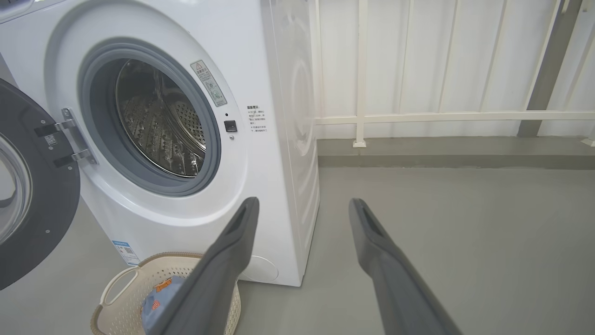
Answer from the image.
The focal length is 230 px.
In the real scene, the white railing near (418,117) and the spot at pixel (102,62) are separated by 49.7 inches, point to point.
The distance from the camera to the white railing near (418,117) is 46.3 inches.
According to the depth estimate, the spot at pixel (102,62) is 16.8 inches from the camera.
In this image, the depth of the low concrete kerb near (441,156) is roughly 43.9 inches.
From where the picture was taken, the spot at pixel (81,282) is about 29.0 inches away.
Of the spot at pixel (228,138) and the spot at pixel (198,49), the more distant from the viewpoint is the spot at pixel (228,138).
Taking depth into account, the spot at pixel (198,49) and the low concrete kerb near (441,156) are 45.4 inches apart.
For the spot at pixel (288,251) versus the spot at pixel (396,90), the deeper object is the spot at pixel (396,90).
